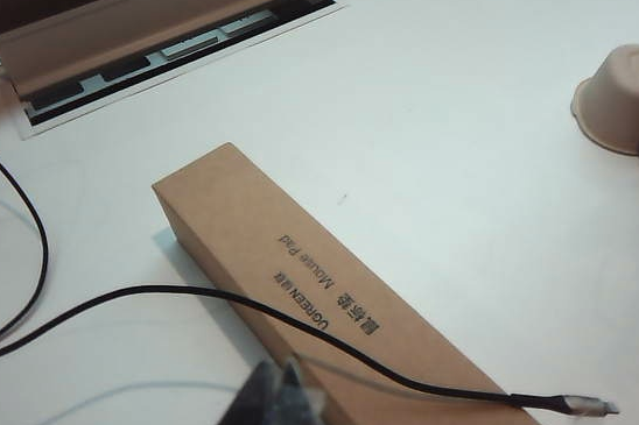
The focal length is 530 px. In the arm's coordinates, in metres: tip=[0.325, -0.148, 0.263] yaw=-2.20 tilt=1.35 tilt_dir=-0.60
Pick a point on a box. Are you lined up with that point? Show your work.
Box: at (331, 298)
Spot straight below the gripper: below the image
Gap right in the image ≈ -0.009 m
Gap up in the image ≈ 0.130 m
Image right, in the arm's axes = (cos(yaw), sin(yaw)) = (cos(-2.20), sin(-2.20)) = (-0.589, -0.808)
Image up, in the arm's axes = (-sin(yaw), cos(yaw)) = (0.808, -0.589)
Move = gap right × image right + gap up × image up = -0.009 × (-0.589, -0.808) + 0.130 × (0.808, -0.589) = (0.110, -0.069) m
New position = tip + move = (0.325, -0.148) + (0.110, -0.069) = (0.435, -0.217) m
Length of the move = √(0.110² + (-0.069)²) = 0.130 m
Lined up (within 0.02 m)? 0.130 ≥ 0.02, so no
